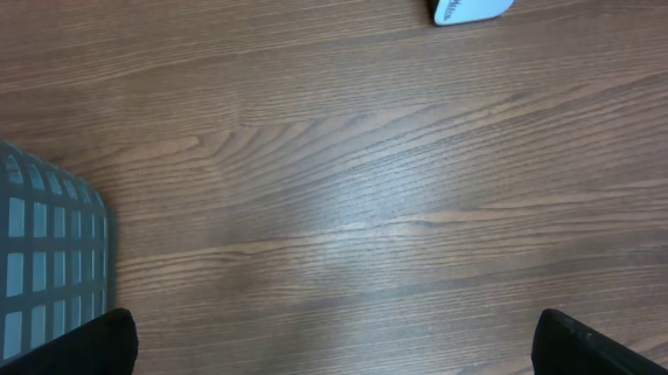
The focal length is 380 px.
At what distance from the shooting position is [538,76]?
437 millimetres

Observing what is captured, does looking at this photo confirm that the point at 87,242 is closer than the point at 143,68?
Yes

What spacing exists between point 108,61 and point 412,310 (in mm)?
429

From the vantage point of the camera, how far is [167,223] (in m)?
0.394

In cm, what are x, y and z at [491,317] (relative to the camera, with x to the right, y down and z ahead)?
(16.4, 13.5, 39.3)

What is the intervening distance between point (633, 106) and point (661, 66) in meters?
0.062

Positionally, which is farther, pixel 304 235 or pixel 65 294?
pixel 304 235

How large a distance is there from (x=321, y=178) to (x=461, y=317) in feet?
0.676

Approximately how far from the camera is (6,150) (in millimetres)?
236

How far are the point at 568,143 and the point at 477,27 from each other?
0.167 m

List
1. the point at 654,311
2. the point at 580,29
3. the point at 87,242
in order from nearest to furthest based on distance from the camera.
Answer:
1. the point at 87,242
2. the point at 654,311
3. the point at 580,29

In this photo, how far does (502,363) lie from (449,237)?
0.456 ft

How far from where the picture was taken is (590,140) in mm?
428

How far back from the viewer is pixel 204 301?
38.4 cm

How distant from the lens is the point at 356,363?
0.380 m

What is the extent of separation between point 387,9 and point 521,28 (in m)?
0.158

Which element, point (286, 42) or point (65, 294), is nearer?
point (65, 294)

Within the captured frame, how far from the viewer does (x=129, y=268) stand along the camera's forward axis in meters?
0.386

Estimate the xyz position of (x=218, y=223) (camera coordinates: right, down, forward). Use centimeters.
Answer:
(-12.1, 3.8, 39.7)

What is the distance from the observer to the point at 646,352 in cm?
39.4

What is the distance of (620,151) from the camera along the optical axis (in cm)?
42.7

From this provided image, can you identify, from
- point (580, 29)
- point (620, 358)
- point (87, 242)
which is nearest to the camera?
point (620, 358)

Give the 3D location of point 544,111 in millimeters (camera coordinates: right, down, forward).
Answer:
(237, -85, 431)
